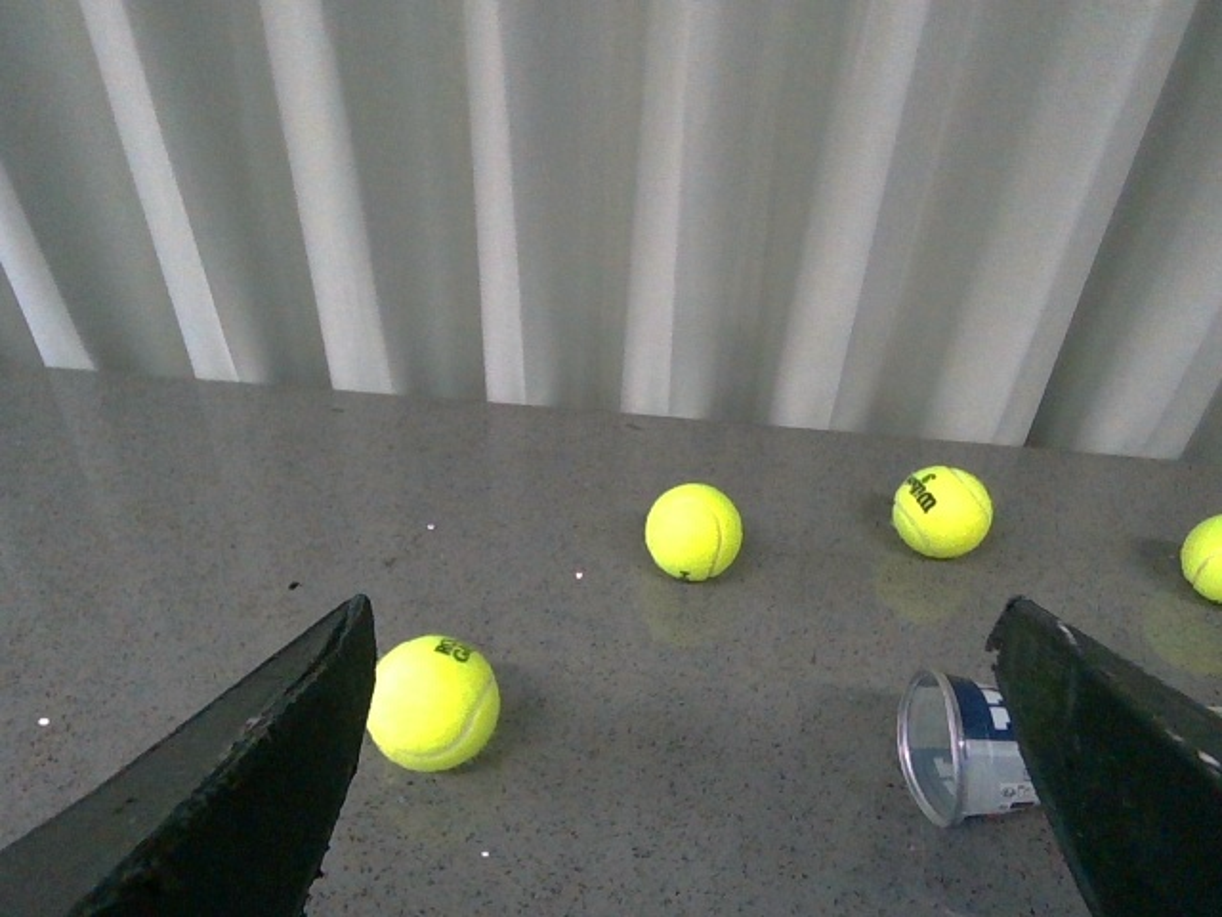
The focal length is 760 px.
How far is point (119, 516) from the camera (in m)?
0.561
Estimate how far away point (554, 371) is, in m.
0.732
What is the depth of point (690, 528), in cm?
50.0
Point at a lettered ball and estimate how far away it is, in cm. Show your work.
Location: (944, 507)
Edges: (908, 477), (976, 545)
Apparent size = √((976 - 908)² + (545 - 477)²) = 96 px
True size ≈ 6.6 cm
Distance = focal length · true size / apparent size = 760 · 6.6 / 96 = 52.2 cm
